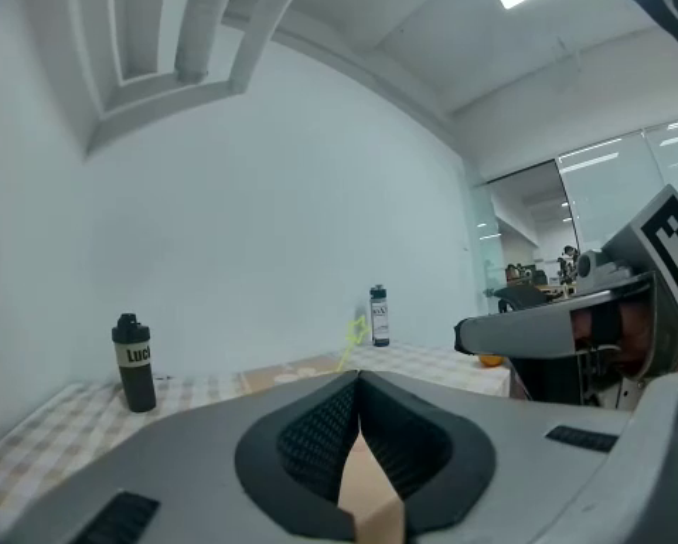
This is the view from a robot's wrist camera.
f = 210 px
### How much distance separates the camera from the star stick @ 354,332, in m? No need to be exact. Leave out the unit.
0.9

### For the log: distance between the star stick @ 354,332 and pixel 501,183, in m? No need to be exact. Leave out the unit.
2.8

### Taking pixel 286,343 as the reference, how far behind it is pixel 464,97 in depth, in m? No need to be exact. Leave out the unit.
1.3

### is pixel 501,183 behind pixel 418,67 depth-wise
yes

### Estimate how far pixel 179,244 lies from pixel 515,259 in the physical scene. Give it in m. No need to be exact. Leave out the unit.
3.5

### What depth does the camera see pixel 515,259 at, in m? No need to be exact. Leave out the unit.
2.4

### Work out how far pixel 179,244 is from the camera's viewpoint. Give it in m. No need to be exact. Leave out the unit.
0.6

